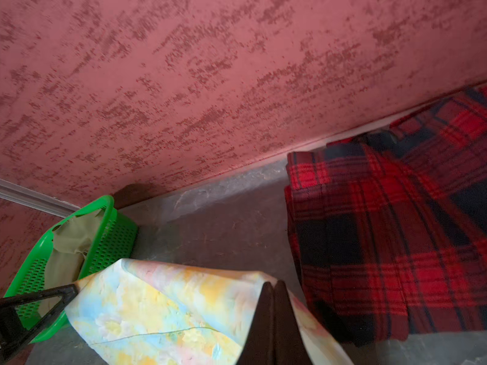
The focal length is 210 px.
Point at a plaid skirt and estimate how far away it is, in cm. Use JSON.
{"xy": [425, 236], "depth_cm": 16.1}
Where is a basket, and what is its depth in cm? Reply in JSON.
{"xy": [114, 227], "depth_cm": 46.5}
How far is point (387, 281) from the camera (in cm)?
16.8
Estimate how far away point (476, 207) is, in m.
0.163
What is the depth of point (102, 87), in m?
0.310
